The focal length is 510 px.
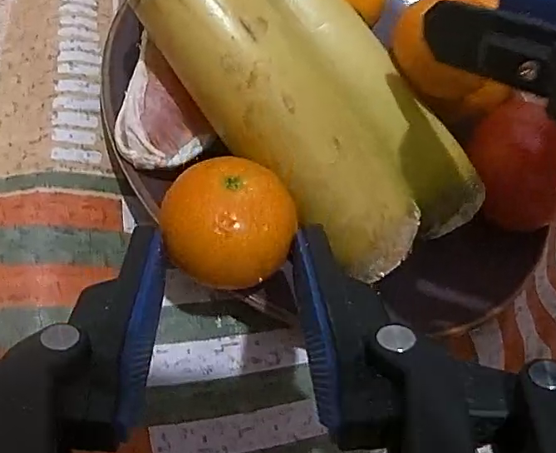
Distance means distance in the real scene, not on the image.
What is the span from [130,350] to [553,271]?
0.645 feet

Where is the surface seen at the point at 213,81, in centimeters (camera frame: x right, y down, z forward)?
(-1.7, -3.7, 12.8)

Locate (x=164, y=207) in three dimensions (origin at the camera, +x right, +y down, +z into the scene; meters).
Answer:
(-0.028, -0.004, 0.123)

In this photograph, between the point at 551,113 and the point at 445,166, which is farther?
the point at 445,166

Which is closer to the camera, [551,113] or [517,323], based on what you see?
[551,113]

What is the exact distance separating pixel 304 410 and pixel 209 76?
0.103 m

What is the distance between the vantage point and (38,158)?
0.488 feet

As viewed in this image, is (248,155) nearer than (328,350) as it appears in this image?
No

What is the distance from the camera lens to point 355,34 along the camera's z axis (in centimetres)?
15.7

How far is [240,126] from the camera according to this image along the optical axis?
5.17 inches

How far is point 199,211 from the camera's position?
0.116m

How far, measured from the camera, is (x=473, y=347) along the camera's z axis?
177mm

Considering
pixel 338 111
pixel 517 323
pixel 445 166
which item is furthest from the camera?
pixel 517 323

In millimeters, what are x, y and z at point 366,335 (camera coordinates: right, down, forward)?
(15, 19, 87)

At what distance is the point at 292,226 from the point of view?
126 millimetres

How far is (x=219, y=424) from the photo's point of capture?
14.4cm

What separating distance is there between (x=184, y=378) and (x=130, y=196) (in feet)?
0.198

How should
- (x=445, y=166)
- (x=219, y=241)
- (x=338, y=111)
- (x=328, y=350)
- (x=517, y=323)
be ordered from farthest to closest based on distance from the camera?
(x=517, y=323) → (x=445, y=166) → (x=338, y=111) → (x=219, y=241) → (x=328, y=350)

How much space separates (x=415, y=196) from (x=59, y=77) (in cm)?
12.9

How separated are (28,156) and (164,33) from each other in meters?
0.062

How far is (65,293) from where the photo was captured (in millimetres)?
138

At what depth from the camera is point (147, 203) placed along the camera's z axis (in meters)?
0.140

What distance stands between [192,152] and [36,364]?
0.089 m
